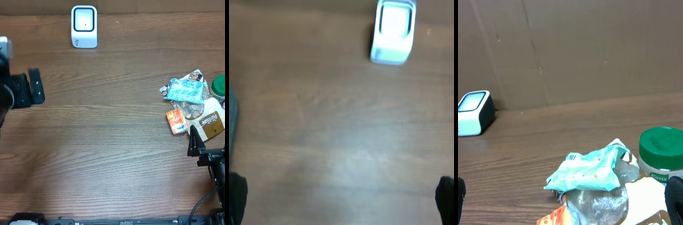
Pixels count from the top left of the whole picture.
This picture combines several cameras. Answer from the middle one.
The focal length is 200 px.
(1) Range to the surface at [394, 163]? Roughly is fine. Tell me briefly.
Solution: I'd say 44 cm.
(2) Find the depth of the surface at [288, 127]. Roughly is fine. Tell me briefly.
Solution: The surface at [288, 127] sits about 46 cm away.
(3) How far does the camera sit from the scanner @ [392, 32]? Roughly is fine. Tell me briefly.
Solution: I'd estimate 48 cm.
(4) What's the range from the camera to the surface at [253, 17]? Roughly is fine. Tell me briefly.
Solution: Roughly 58 cm.
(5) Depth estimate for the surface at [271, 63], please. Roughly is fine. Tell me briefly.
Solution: About 52 cm from the camera.
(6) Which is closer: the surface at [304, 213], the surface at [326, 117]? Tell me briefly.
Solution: I'd say the surface at [304, 213].
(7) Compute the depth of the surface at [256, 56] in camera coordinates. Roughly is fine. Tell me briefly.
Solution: I'd say 53 cm.
